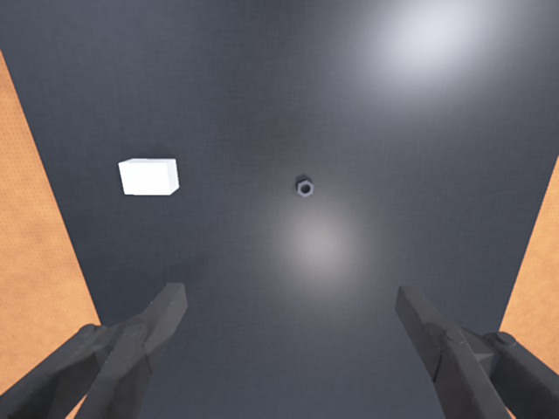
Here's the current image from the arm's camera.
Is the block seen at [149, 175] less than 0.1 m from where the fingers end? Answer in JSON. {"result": false}
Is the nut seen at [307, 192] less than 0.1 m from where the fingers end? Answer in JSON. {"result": false}
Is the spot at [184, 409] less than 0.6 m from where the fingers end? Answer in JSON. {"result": true}
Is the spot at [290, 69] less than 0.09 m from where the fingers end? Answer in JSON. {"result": false}
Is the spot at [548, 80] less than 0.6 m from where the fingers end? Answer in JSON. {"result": true}
